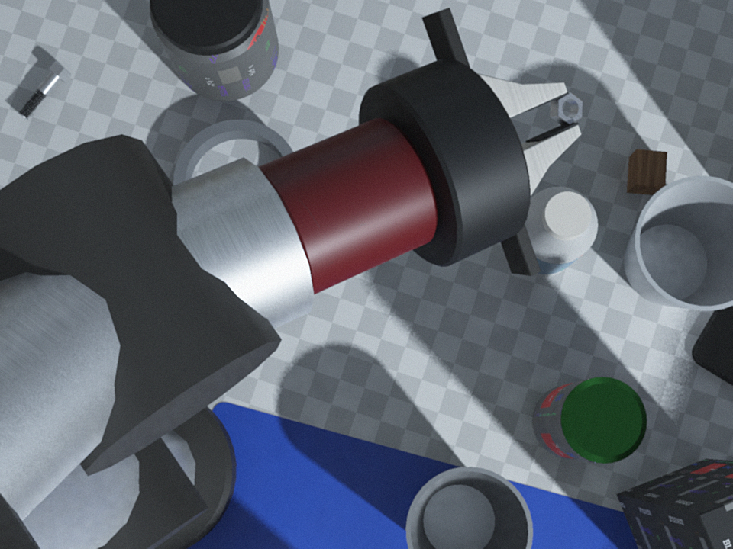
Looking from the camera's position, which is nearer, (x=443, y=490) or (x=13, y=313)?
(x=13, y=313)

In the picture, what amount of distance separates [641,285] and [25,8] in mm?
505

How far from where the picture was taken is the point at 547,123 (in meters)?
0.868

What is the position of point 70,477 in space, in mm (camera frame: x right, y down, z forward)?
(-124, 85, 484)

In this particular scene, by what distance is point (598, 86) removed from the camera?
2.861 ft

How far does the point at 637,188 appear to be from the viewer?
84.3 centimetres

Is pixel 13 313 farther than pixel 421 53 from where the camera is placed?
No

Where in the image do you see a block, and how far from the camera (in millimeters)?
(647, 171), 836 millimeters

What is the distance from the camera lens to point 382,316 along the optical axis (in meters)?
0.848

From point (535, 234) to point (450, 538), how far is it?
0.749 ft

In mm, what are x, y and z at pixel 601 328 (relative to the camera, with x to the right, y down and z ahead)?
(173, 40, 847)

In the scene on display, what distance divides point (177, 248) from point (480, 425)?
0.453 meters

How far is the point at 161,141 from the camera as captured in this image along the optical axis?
86.7cm

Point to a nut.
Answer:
(574, 109)

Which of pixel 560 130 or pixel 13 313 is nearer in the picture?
pixel 13 313

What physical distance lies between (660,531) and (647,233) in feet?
0.753

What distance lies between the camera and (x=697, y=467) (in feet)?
2.636

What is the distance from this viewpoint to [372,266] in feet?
1.583

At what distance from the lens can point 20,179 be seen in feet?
1.365
